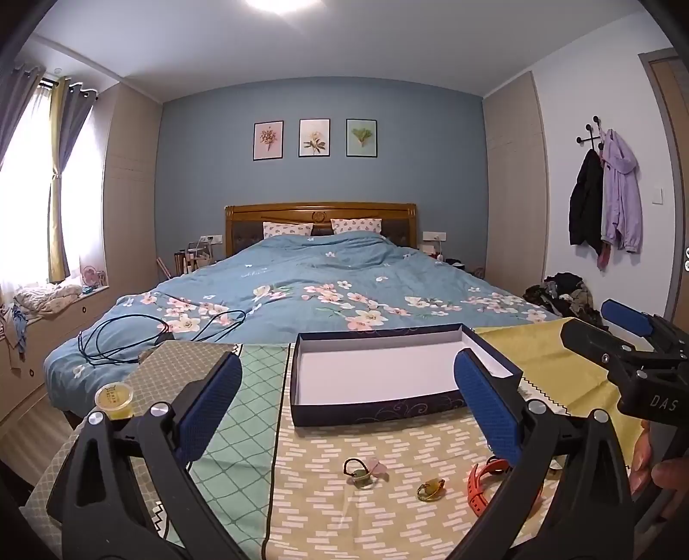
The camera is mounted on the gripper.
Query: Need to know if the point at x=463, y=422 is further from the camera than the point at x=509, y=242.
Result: no
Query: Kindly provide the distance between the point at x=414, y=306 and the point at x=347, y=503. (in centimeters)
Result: 83.9 cm
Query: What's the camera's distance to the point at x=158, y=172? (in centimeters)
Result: 220.3 cm
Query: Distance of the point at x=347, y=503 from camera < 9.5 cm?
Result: no
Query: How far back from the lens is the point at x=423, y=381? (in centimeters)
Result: 33.9 cm
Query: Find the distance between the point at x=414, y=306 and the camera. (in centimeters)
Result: 95.7 cm
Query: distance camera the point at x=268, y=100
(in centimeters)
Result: 216.0 cm
